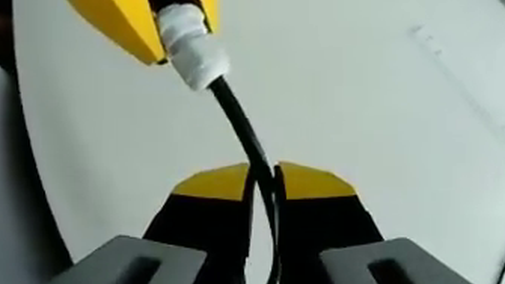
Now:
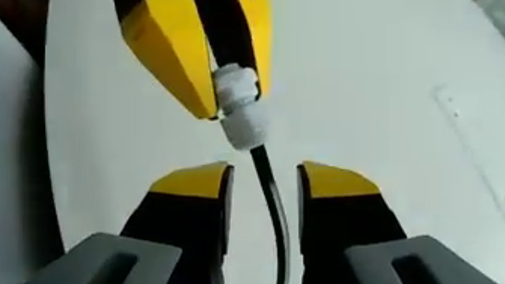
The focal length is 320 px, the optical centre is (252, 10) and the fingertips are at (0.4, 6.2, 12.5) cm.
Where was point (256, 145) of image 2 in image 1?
[213, 77]
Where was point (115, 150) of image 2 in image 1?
[100, 143]
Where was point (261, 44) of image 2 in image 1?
out of view
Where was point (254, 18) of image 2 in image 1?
out of view
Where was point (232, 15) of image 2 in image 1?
out of view
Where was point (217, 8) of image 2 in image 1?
out of view
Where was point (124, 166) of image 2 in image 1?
[113, 158]
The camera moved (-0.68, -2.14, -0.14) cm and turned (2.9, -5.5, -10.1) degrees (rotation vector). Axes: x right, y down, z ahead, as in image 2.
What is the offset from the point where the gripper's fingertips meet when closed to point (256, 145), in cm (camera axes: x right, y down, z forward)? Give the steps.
Same point in image 1: (213, 77)
Lens distortion: too large to triangulate
Depth by eye ≈ 11.4 cm
Right of the camera ≈ 0.1 cm
Down from the camera ≈ 5.1 cm
From the fingertips = (right, down, depth) - fingertips = (0.1, 5.1, 11.4) - (0.4, 6.2, 12.5) = (-0.3, -1.1, -1.1) cm
Between the fingers? maybe
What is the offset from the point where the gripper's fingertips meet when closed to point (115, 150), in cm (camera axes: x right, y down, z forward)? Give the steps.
Same point in image 1: (100, 143)
Lens distortion: too large to triangulate
Depth by eye ≈ 26.5 cm
Right of the camera ≈ -13.1 cm
Down from the camera ≈ 13.4 cm
From the fingertips = (right, down, depth) - fingertips = (-13.1, 13.4, 26.5) - (0.4, 6.2, 12.5) = (-13.5, 7.2, 14.0) cm
Between the fingers? no
